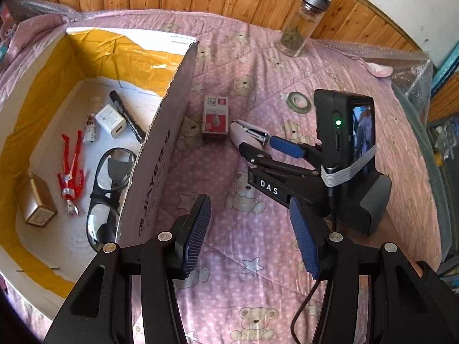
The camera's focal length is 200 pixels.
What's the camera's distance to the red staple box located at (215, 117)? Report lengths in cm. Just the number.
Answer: 28.0
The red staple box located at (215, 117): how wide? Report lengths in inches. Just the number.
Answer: 1.5
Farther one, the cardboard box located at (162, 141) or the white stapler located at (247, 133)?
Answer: white stapler
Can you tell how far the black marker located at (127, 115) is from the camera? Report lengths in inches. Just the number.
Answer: 9.4
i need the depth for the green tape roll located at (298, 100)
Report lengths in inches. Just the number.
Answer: 14.8
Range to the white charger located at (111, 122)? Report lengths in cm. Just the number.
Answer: 22.0
